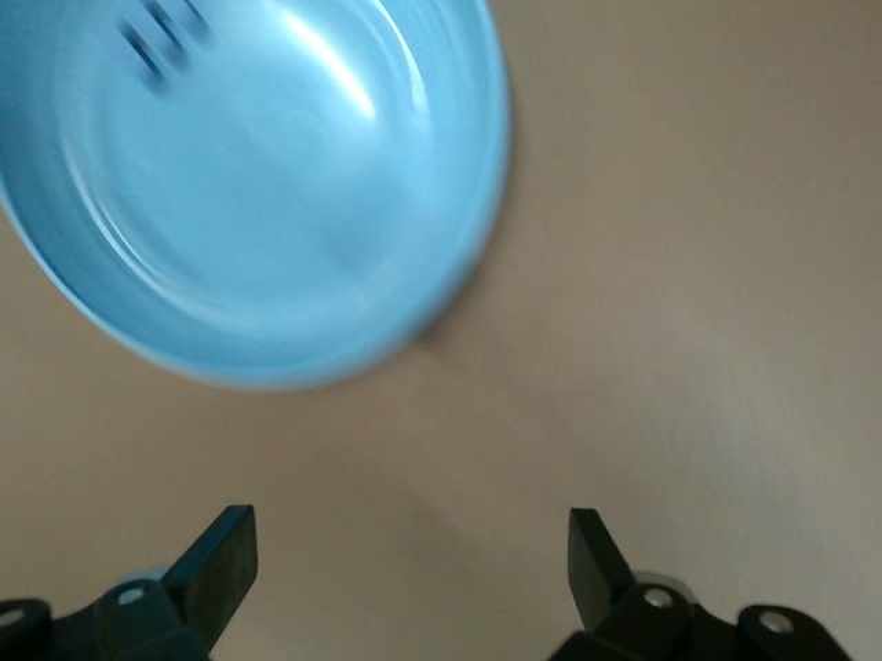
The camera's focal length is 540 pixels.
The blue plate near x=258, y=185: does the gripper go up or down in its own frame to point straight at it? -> up
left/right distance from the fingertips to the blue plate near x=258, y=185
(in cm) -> 6.7 left
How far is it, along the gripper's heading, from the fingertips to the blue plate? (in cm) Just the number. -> 6.7
